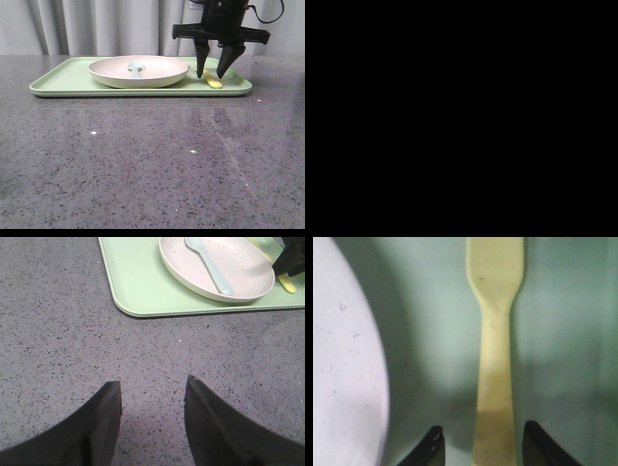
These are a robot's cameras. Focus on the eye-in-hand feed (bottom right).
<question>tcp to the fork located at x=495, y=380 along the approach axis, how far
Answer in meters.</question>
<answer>Something like 0.017 meters.</answer>
